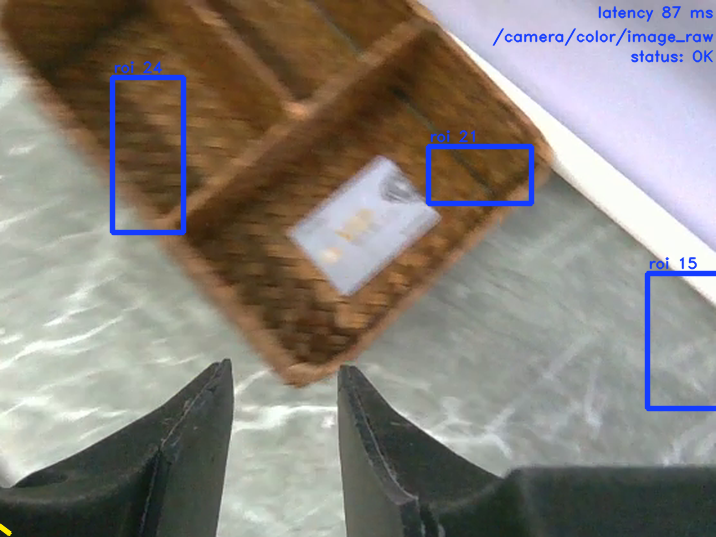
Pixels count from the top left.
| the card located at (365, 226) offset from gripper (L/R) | Right by 1.8 inches. |
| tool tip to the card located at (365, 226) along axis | 7.6 inches. |
